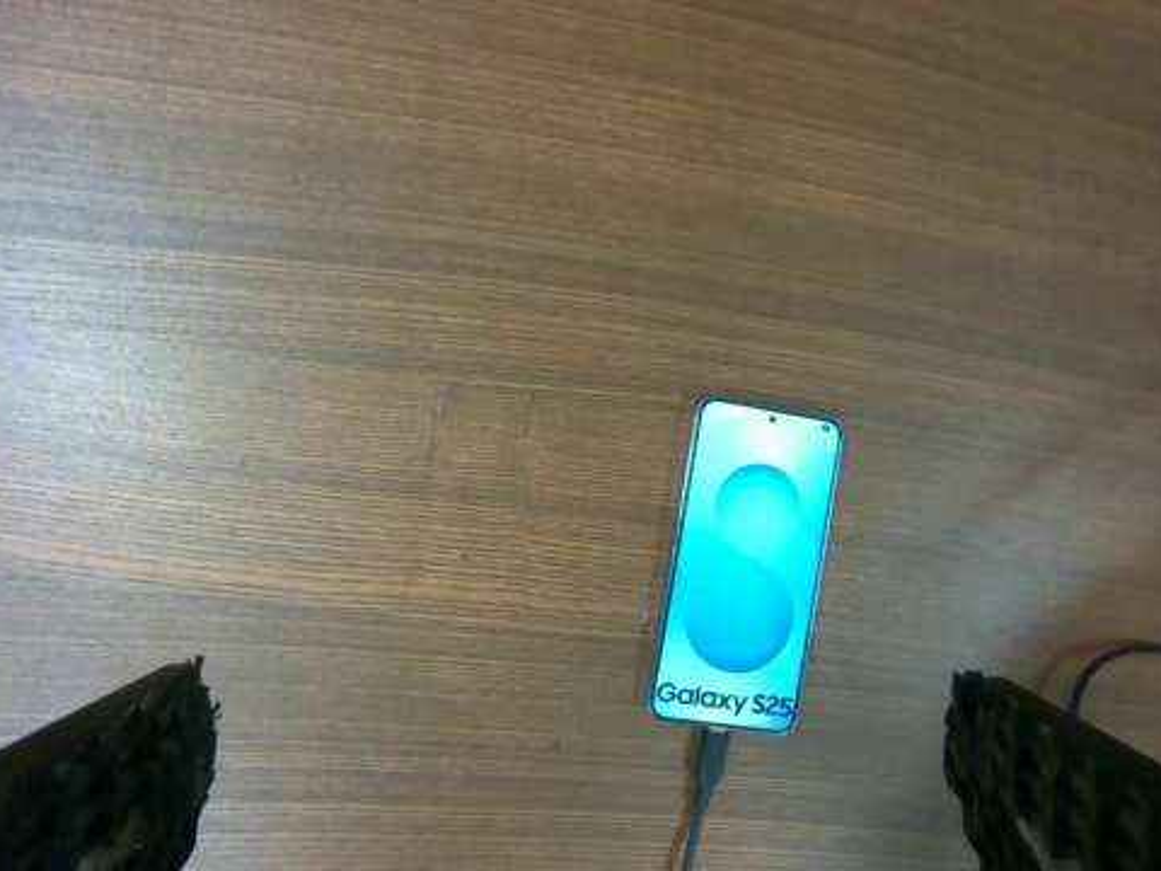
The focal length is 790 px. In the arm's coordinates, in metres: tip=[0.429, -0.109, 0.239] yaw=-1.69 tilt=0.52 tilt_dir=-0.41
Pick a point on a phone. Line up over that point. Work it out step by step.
Phone: at (751, 540)
Going straight down, the gripper lands at: (496, 534)
Error right in the image: about 0.114 m
Error up in the image: about -0.002 m
Image right, in the arm's axes = (cos(yaw), sin(yaw)) = (cos(-1.69), sin(-1.69)) = (-0.119, -0.993)
Image up, in the arm's axes = (-sin(yaw), cos(yaw)) = (0.993, -0.119)
Move = error right * image right + error up * image up = 0.114 * (-0.119, -0.993) + (-0.002) * (0.993, -0.119) = (-0.016, -0.113) m
Goal = tip + move = (0.429, -0.109) + (-0.016, -0.113) = (0.413, -0.222) m
Distance to move = sqrt((-0.016)^2 + (-0.113)^2) = 0.114 m
Already lined up (within 0.02 m)? 0.114 >= 0.02, so no
